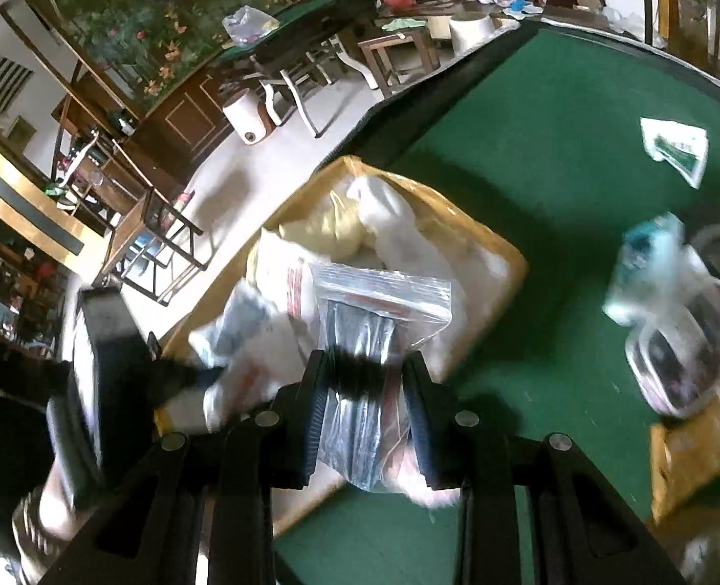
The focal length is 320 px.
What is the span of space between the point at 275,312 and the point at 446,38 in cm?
228.0

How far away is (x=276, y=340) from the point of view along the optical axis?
240mm

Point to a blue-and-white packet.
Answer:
(649, 259)

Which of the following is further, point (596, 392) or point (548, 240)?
point (548, 240)

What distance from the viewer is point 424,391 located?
93mm

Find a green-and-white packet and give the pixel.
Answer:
[675, 148]

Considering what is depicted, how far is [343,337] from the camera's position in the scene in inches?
4.80

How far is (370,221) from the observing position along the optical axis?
0.744 ft

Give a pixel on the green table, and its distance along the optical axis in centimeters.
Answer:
[546,166], 24.3 centimeters

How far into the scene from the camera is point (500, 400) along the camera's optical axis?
0.18 meters

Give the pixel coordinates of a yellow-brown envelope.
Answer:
[690, 463]

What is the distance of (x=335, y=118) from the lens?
6.107ft

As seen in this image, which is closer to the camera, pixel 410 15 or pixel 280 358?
pixel 280 358

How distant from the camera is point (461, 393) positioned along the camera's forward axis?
0.649ft

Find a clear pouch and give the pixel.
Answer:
(696, 355)

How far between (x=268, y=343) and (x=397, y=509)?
158mm

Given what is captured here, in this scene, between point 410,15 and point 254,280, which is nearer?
point 254,280

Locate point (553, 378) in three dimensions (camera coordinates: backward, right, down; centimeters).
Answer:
(-17.5, 12.8, 5.8)

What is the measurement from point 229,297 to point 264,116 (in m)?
2.31

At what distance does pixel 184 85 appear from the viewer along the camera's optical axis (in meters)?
1.97

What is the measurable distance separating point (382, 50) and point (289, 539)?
2051 millimetres

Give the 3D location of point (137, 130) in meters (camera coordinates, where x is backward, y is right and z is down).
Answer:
(-1.892, -1.871, -1.338)
